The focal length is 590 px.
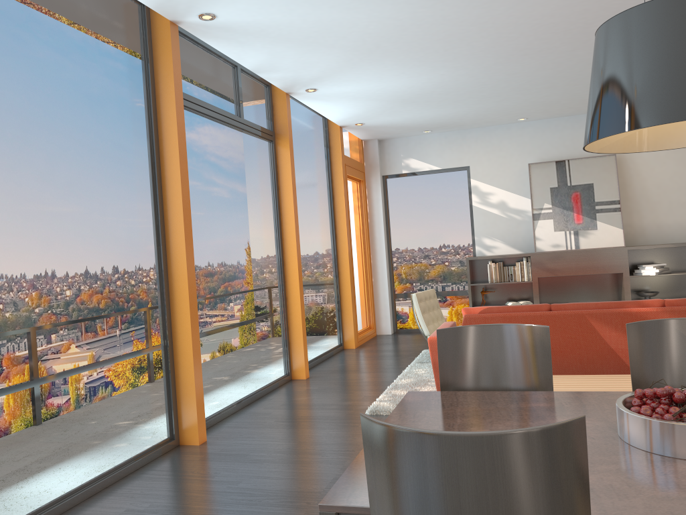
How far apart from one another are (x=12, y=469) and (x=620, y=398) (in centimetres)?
290

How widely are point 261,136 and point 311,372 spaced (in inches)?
107

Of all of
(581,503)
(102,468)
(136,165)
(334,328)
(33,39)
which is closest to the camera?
(581,503)

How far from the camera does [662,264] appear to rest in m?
7.99

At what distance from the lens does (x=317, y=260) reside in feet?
25.3

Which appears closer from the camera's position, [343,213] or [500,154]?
[343,213]

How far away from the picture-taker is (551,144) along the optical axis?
351 inches

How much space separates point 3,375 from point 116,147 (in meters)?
1.67

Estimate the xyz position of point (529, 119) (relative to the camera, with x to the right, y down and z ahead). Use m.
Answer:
(2.77, -1.98, 8.83)

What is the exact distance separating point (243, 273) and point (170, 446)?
6.05ft

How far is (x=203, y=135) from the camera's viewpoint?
16.8ft

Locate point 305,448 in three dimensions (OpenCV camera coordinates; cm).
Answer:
(-26, 137, 414)

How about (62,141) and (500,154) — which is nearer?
(62,141)

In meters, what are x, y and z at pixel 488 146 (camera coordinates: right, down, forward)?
(2.25, -1.63, 9.18)

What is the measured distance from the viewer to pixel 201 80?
5165 millimetres

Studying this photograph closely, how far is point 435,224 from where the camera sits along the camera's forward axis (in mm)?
9516

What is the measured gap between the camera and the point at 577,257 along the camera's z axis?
26.9ft

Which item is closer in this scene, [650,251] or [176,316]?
[176,316]

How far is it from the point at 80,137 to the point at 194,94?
1532 millimetres

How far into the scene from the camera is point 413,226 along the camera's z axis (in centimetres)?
963

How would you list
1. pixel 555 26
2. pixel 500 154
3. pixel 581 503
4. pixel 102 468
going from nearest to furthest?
pixel 581 503 → pixel 102 468 → pixel 555 26 → pixel 500 154

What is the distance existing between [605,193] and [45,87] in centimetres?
744

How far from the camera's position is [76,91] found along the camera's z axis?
3.68 meters
